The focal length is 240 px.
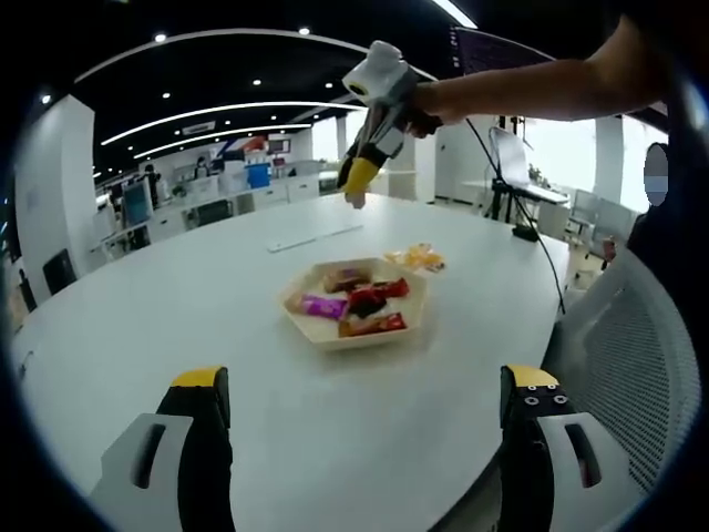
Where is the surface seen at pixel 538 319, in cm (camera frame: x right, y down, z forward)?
(28.0, 8.0, 28.8)

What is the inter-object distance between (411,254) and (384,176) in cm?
311.9

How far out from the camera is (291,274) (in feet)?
1.475

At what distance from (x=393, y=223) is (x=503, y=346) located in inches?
21.78

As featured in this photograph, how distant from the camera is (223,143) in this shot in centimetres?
498.5

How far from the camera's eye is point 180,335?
0.901 feet

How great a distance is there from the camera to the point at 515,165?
800 millimetres

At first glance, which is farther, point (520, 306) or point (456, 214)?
point (456, 214)

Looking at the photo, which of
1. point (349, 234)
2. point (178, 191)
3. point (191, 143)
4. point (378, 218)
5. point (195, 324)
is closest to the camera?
point (195, 324)

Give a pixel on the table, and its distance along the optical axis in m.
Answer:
[166, 299], 0.360 m

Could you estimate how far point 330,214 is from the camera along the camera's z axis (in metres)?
0.879

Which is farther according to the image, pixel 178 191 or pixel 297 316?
pixel 178 191

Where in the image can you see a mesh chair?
(620, 366)

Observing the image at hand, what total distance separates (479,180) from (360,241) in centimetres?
448.2

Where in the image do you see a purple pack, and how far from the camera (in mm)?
[319,305], 321 mm

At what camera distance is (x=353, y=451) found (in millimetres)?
155

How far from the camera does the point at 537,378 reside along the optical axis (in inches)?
3.07

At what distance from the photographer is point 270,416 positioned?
0.184 metres

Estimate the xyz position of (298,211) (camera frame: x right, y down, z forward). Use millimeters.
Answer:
(-273, -248, 957)

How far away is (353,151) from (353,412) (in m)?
0.316
